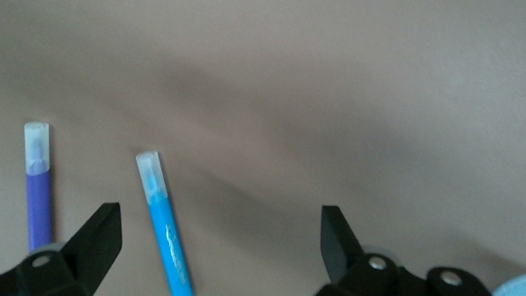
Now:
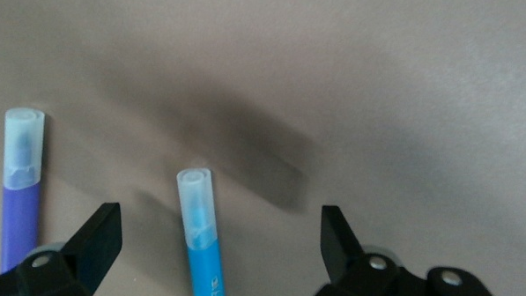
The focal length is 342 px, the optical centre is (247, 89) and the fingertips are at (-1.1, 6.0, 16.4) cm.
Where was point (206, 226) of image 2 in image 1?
[157, 188]
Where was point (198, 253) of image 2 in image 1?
[154, 207]
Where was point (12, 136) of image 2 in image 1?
[29, 140]
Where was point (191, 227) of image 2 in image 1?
[148, 190]
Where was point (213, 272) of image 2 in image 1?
[166, 220]
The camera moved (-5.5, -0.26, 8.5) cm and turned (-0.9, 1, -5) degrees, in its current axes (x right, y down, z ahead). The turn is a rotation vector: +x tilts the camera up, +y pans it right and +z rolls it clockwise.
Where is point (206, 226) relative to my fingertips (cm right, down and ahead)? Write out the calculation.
Match in image 1: (157, 188)
Lens distortion: small
Corrected for the turn = (157, 188) rotated by (0.9, -1, 5) degrees = (143, 174)
Disparity in x = 143 - 206 = -63 px
Pixels from centre = 143 - 247 = -104 px
Depth = (focal length * move right - pixels from centre * move ahead) / disparity = (342 * (-5.5) - (-104) * 8.5) / (-63) = (-1881 - (-884)) / (-63) = -997 / (-63) = 15.8 cm
Right of the camera = (x - centre x) * depth / focal length = (206 - 247) * 15.8 / 342 = -1.9 cm
Down from the camera = (y - centre y) * depth / focal length = (226 - 89) * 15.8 / 342 = 6.3 cm
Offset = (right, down, depth) - fingertips = (-1.9, 6.3, 15.8) - (-1.1, 6.0, 16.4) = (-0.8, 0.3, -0.6) cm
Is that point where the fingertips would close? yes
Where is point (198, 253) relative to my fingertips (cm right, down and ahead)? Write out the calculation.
Match in image 1: (154, 207)
Lens distortion: small
Corrected for the turn = (154, 207) rotated by (0.9, -1, 5) degrees = (138, 193)
Disparity in x = 138 - 198 = -60 px
Pixels from centre = 138 - 247 = -109 px
Depth = (focal length * move right - pixels from centre * move ahead) / disparity = (342 * (-5.5) - (-109) * 8.5) / (-60) = (-1881 - (-926.5)) / (-60) = -954.5 / (-60) = 15.9 cm
Right of the camera = (x - centre x) * depth / focal length = (198 - 247) * 15.9 / 342 = -2.3 cm
Down from the camera = (y - centre y) * depth / focal length = (253 - 89) * 15.9 / 342 = 7.6 cm
Offset = (right, down, depth) - fingertips = (-2.3, 7.6, 15.9) - (-1.1, 6.0, 16.4) = (-1.2, 1.6, -0.5) cm
Is that point where the fingertips would close? maybe
